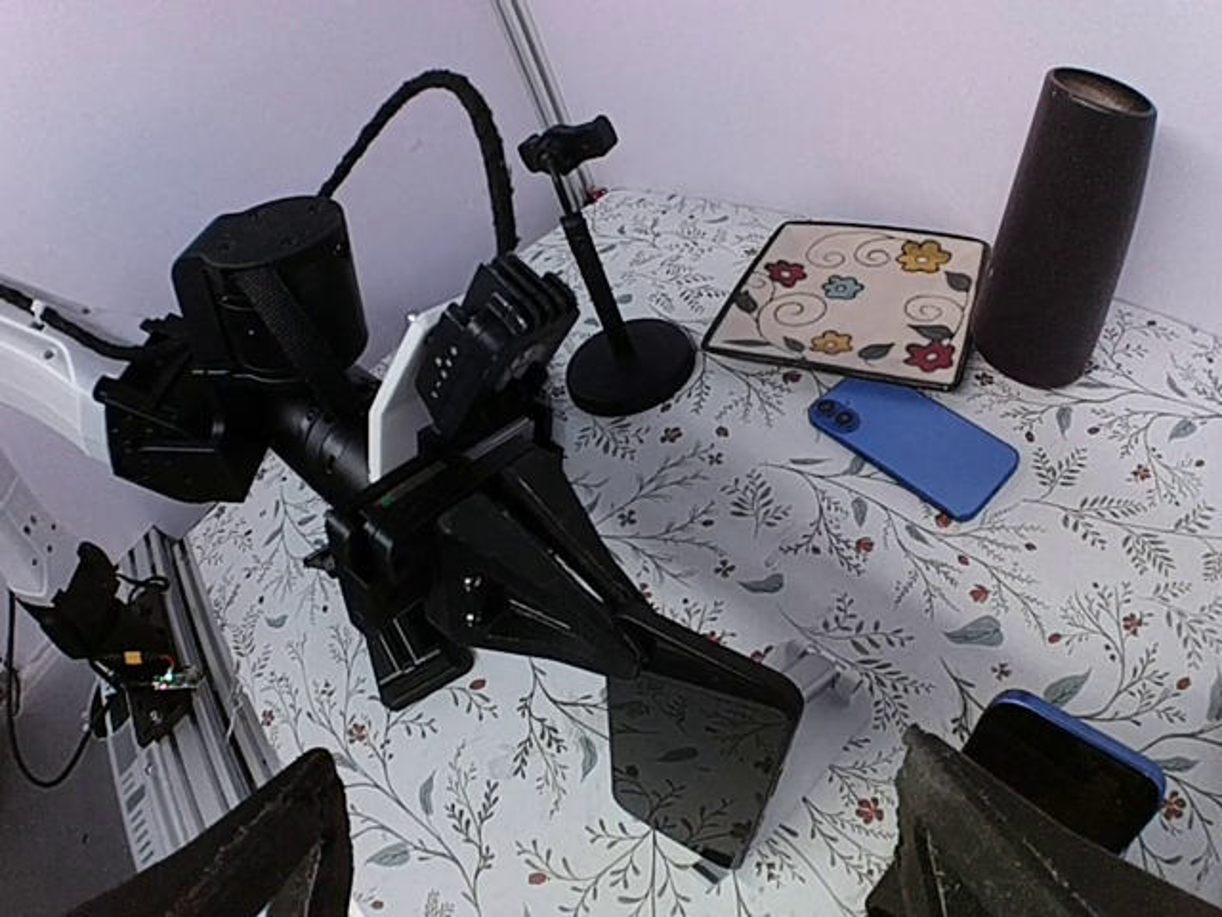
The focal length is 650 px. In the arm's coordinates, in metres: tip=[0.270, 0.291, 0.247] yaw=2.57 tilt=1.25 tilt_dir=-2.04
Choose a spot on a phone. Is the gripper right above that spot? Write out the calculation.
Phone: at (951, 463)
Going straight down, the gripper lands at: (771, 905)
Offset right in the picture ≈ 0.158 m
Offset up in the picture ≈ 0.237 m
Picture right, in the arm's axes = (cos(yaw), sin(yaw)) = (cos(2.57), sin(2.57)) = (-0.841, 0.541)
Picture up, in the arm's axes = (-sin(yaw), cos(yaw)) = (-0.541, -0.841)
Move = offset right × picture right + offset up × picture up = 0.158 × (-0.841, 0.541) + 0.237 × (-0.541, -0.841) = (-0.261, -0.114) m
New position = tip + move = (0.270, 0.291) + (-0.261, -0.114) = (0.009, 0.177) m
Distance to move = √((-0.261)² + (-0.114)²) = 0.285 m
Lined up (within 0.02 m)? 0.285 ≥ 0.02, so no
